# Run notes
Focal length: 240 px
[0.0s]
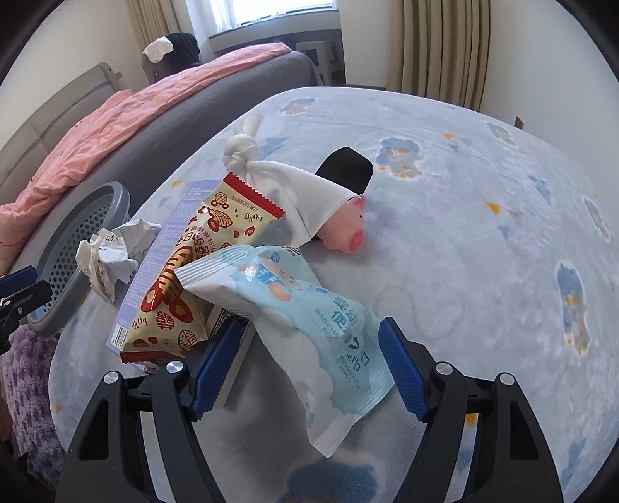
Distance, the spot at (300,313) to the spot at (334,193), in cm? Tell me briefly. 7.4 centimetres or so.
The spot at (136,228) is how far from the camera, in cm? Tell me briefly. About 17.2 centimetres.
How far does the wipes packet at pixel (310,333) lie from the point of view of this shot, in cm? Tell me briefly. The wipes packet at pixel (310,333) sits about 8.7 centimetres away.
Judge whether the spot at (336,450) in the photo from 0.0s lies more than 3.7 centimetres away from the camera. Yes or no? yes
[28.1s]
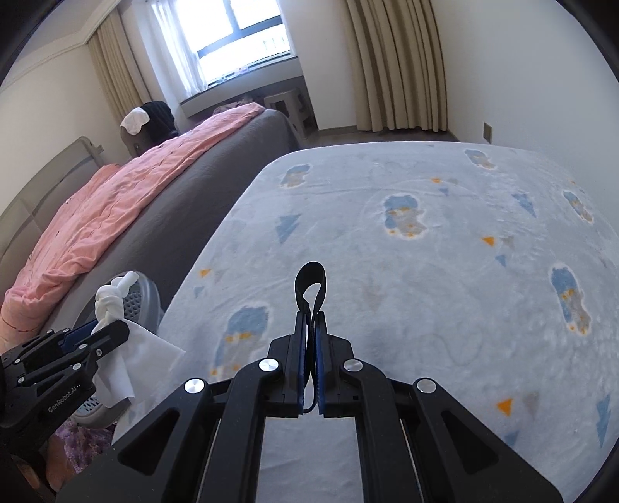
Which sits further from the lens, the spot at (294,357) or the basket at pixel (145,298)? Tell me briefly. The farther one is the basket at pixel (145,298).
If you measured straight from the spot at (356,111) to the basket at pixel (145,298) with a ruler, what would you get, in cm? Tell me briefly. Estimated: 181.1 centimetres.
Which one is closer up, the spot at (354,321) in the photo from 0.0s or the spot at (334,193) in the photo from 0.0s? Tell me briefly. The spot at (354,321) in the photo from 0.0s.
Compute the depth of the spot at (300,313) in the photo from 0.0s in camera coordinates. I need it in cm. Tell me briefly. 9.0 centimetres.
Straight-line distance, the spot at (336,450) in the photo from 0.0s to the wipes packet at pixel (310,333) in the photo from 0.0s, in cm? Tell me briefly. It's about 7.0 centimetres.
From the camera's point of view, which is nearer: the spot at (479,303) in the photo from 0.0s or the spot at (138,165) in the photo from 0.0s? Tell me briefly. I'd say the spot at (479,303) in the photo from 0.0s.
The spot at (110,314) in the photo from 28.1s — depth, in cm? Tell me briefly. Estimated at 13.2 centimetres.
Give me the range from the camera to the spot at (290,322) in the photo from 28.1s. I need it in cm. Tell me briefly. The spot at (290,322) in the photo from 28.1s sits about 20.5 centimetres away.
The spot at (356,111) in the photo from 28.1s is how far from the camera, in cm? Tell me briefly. About 152.0 centimetres from the camera.
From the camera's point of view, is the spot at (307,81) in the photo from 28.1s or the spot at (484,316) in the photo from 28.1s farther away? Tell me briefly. The spot at (307,81) in the photo from 28.1s, I'd say.
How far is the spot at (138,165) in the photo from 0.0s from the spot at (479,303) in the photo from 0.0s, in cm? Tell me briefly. It's about 57.7 centimetres.
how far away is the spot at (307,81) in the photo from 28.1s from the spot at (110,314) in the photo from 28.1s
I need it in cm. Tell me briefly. About 197.7 centimetres.
